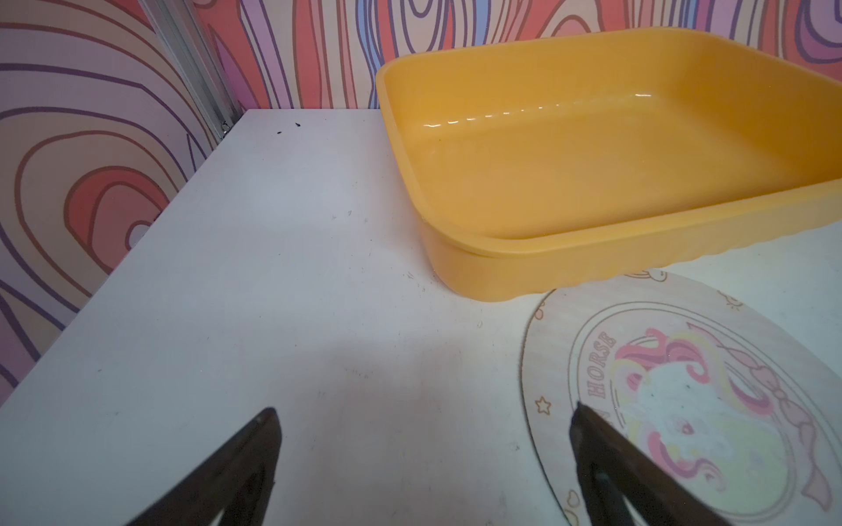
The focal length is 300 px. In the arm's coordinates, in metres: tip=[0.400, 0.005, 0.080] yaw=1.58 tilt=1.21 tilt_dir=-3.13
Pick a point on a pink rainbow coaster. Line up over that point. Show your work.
Pink rainbow coaster: at (694, 375)
Where the gripper would land: (420, 467)
Offset right in the image ≈ 0.154 m
Offset up in the image ≈ 0.040 m
Image right, in the arm's axes = (cos(yaw), sin(yaw)) = (cos(1.58), sin(1.58)) = (-0.009, 1.000)
Image up, in the arm's axes = (-sin(yaw), cos(yaw)) = (-1.000, -0.009)
Move = offset right × image right + offset up × image up = 0.154 × (-0.009, 1.000) + 0.040 × (-1.000, -0.009) = (-0.041, 0.154) m
New position = tip + move = (0.400, 0.005) + (-0.041, 0.154) = (0.359, 0.159) m
Distance to move = √((-0.041)² + 0.154²) = 0.159 m
Lined up already (within 0.02 m)? 0.159 ≥ 0.02, so no
